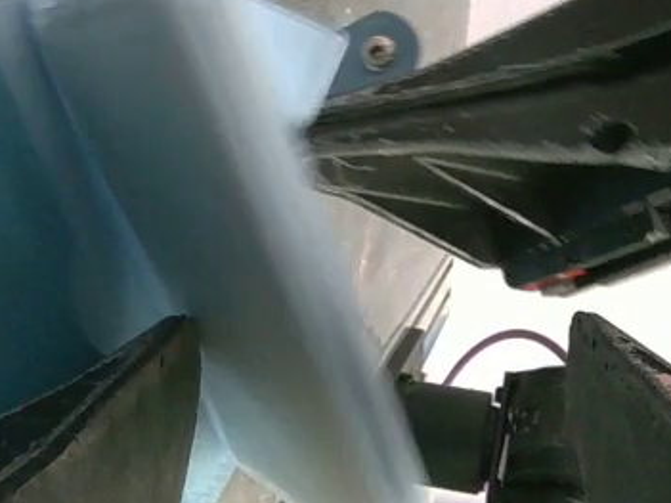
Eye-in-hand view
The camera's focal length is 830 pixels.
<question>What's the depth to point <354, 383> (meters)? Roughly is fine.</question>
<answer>0.14</answer>
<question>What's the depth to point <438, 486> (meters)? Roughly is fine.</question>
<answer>0.49</answer>
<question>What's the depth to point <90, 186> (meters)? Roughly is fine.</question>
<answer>0.15</answer>
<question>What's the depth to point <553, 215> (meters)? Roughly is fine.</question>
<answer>0.21</answer>
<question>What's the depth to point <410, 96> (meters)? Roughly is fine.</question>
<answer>0.19</answer>
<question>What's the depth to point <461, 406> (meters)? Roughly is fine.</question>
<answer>0.49</answer>
